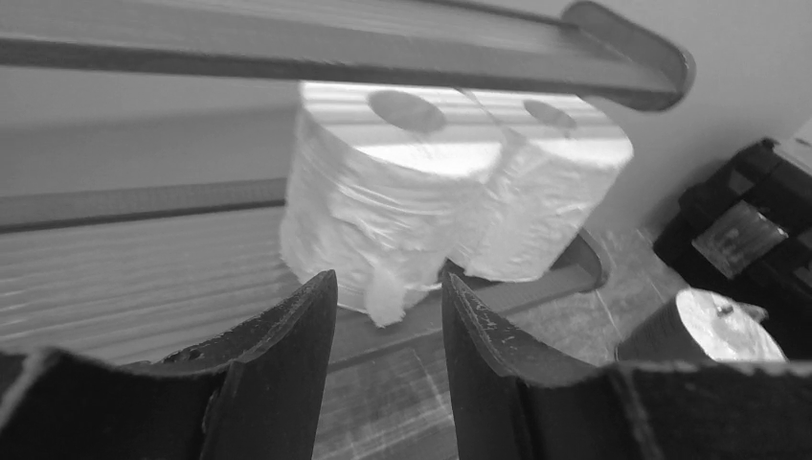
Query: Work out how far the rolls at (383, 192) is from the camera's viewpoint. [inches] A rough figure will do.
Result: 7 in
